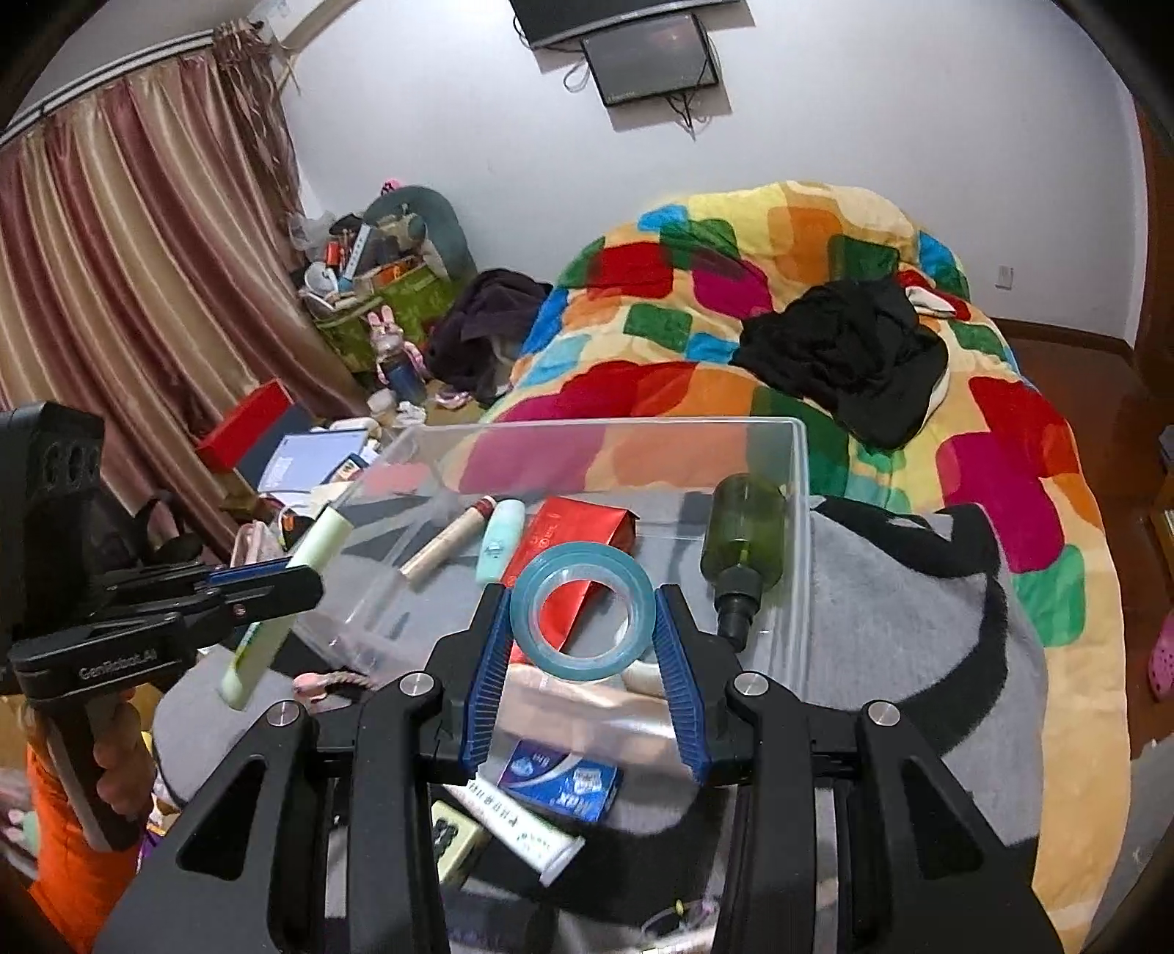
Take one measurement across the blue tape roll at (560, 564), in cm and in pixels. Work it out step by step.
True size ≈ 3.7 cm
Edges: (583, 541), (583, 681)
Apparent size = 681 - 541 = 140 px
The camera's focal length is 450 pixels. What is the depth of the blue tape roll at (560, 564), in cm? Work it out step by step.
Distance = focal length × true size / apparent size = 450 × 3.7 / 140 = 11.9 cm
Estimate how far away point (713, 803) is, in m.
0.142
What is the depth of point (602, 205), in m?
1.444
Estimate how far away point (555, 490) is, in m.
0.294
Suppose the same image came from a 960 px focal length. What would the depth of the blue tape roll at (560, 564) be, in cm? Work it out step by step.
Distance = focal length × true size / apparent size = 960 × 3.7 / 140 = 25.4 cm
